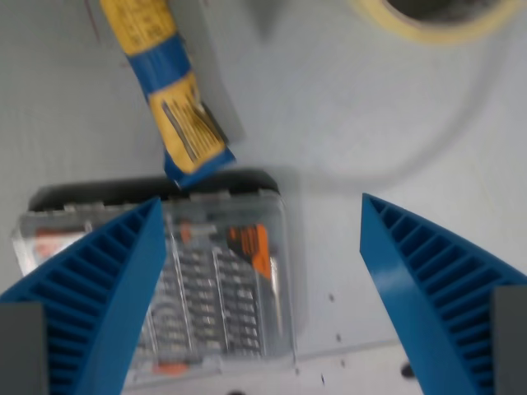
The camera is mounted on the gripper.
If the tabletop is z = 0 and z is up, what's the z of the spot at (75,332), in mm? 225 millimetres
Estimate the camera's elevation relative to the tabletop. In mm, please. 303 millimetres
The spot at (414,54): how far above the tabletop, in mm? 0 millimetres
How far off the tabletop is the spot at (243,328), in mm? 22 millimetres
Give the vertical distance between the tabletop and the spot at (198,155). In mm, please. 29 millimetres
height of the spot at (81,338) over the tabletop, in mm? 222 millimetres
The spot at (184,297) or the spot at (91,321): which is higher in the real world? the spot at (91,321)
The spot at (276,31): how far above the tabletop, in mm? 0 millimetres
